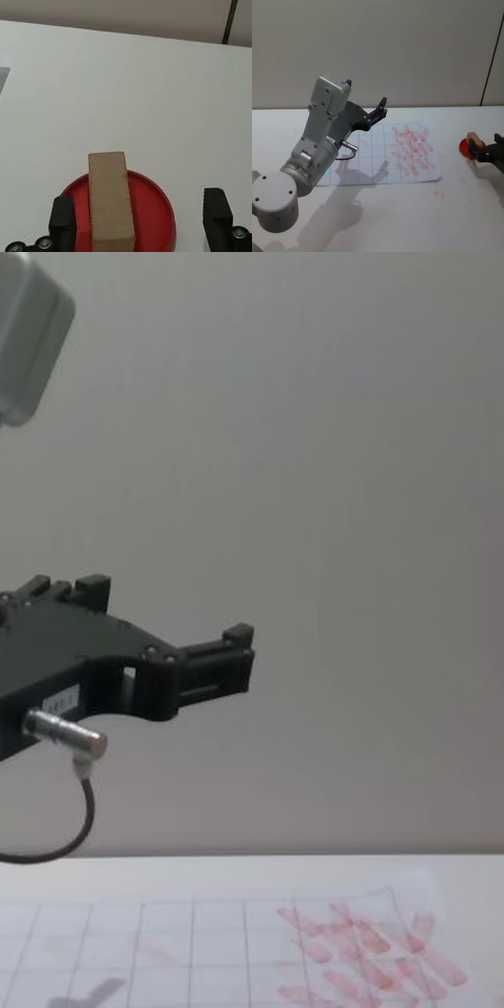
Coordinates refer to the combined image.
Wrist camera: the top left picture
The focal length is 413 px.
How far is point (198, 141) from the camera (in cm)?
27.4
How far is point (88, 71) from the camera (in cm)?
30.8
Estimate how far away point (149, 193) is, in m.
0.235
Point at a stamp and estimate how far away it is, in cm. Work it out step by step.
Position in the image: (111, 207)
Edge pixels: (90, 210), (131, 208)
Size in the image = √((131 − 90)² + (210 − 208)²) = 41 px
Actual size ≈ 2.0 cm
Depth = focal length × actual size ÷ size in the image = 413 × 2.0 ÷ 41 = 20.1 cm
